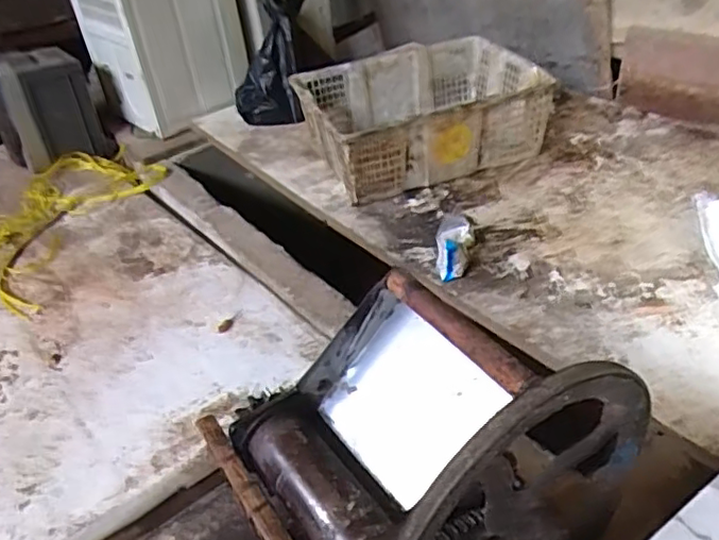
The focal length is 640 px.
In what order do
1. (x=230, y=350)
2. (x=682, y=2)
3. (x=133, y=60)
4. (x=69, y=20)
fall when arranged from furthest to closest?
(x=69, y=20), (x=133, y=60), (x=682, y=2), (x=230, y=350)

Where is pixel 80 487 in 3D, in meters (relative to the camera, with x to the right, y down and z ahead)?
(-0.362, 0.281, 0.826)

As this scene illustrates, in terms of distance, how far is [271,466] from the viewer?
0.531 meters

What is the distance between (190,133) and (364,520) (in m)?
1.301

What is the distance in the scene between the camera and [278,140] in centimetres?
149.4

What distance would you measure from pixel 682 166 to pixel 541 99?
0.309 meters

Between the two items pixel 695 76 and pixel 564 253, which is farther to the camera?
pixel 695 76

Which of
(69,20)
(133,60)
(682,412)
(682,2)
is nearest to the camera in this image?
(682,412)

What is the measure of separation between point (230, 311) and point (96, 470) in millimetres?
340

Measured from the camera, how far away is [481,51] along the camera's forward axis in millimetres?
1486

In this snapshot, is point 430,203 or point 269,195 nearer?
point 430,203

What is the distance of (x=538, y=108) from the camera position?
1284 millimetres

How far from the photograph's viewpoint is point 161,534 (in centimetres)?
74.1

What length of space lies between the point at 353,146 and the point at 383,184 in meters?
0.122

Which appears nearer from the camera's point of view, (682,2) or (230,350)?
(230,350)

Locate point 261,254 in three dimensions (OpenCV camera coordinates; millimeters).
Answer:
(-186, -29, 1214)

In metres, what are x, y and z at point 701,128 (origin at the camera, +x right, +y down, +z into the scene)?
(0.736, -0.305, 1.372)

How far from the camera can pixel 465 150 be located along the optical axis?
125.8 centimetres

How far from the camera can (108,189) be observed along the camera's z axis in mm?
1497

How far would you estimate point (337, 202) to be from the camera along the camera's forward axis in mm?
1289

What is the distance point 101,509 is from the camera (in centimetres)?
79.8

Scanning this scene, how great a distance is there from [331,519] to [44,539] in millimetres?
491

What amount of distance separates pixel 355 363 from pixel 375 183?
2.325 ft
